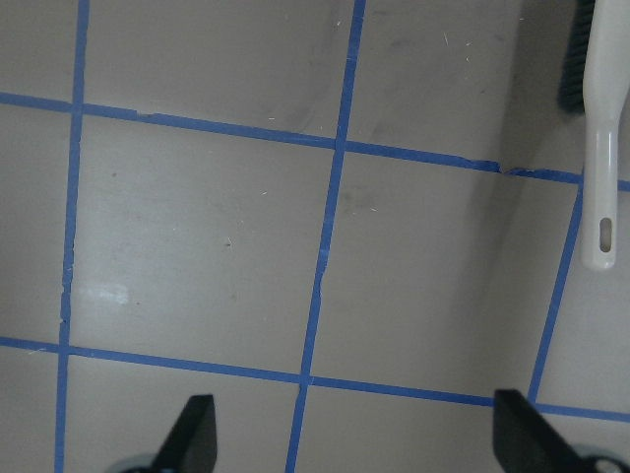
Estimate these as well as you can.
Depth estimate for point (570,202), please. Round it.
44 cm
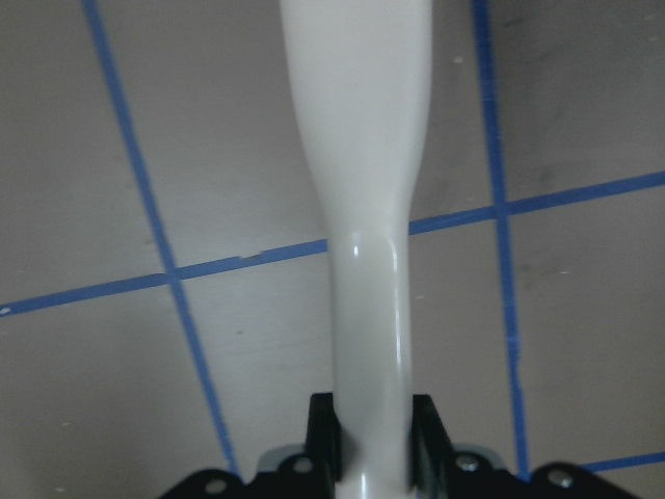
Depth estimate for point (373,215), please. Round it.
12 cm
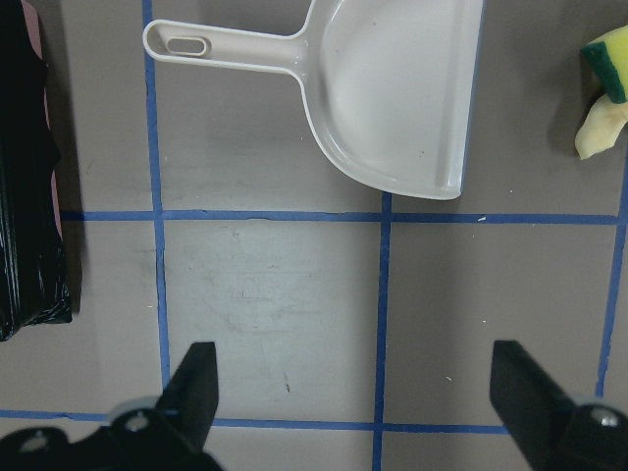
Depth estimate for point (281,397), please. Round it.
51 cm
